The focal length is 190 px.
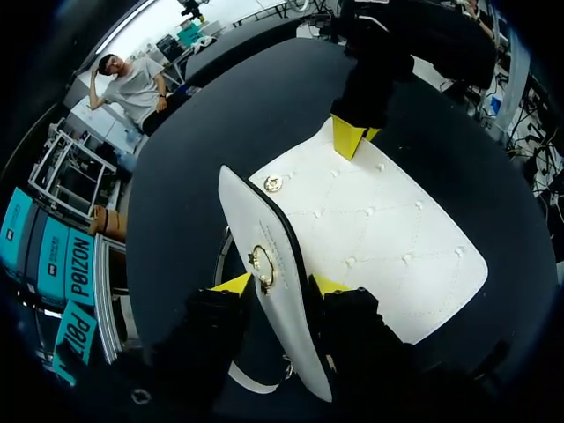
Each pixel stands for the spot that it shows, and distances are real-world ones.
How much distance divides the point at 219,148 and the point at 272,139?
3.97 inches

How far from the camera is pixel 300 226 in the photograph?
16.0 centimetres

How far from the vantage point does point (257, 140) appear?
25.9 cm

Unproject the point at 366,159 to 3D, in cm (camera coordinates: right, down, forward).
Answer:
(7.4, -4.4, 14.8)

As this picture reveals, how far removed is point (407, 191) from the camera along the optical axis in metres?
0.122

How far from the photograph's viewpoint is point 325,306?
78 mm

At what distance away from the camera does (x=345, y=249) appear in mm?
136

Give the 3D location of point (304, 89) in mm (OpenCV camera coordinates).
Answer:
(39, -207, 272)

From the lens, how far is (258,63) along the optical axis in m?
0.399

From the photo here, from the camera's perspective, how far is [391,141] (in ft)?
0.591

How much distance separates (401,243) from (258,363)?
0.588 feet

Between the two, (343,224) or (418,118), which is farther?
(418,118)

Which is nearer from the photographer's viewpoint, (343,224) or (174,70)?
(343,224)

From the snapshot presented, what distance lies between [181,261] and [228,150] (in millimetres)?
183

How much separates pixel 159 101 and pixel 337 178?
1.538m

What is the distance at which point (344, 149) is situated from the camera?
152 mm

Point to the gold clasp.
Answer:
(262, 257)

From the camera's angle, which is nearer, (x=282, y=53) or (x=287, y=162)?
(x=287, y=162)
